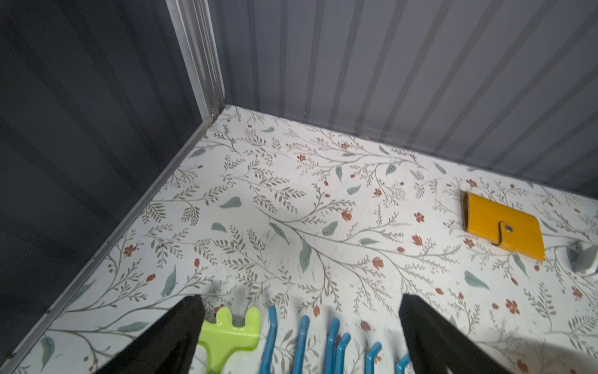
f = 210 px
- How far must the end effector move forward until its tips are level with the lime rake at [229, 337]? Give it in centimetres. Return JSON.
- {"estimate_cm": 6.3}
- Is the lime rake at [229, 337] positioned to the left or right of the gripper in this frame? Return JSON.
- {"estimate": "left"}
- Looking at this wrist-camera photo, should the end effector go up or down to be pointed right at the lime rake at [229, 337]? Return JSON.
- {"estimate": "down"}
